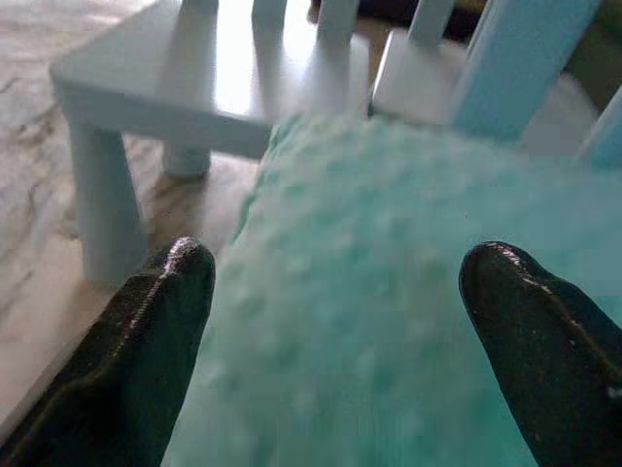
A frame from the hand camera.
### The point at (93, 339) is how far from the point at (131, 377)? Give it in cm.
0.9 centimeters

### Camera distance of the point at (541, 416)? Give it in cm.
7.3 centimeters

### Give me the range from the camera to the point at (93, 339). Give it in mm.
64 millimeters

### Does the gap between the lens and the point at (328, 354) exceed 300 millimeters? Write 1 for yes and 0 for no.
0

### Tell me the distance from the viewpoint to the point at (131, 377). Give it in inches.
2.4 inches

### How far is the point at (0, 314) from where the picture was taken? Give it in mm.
481 millimeters

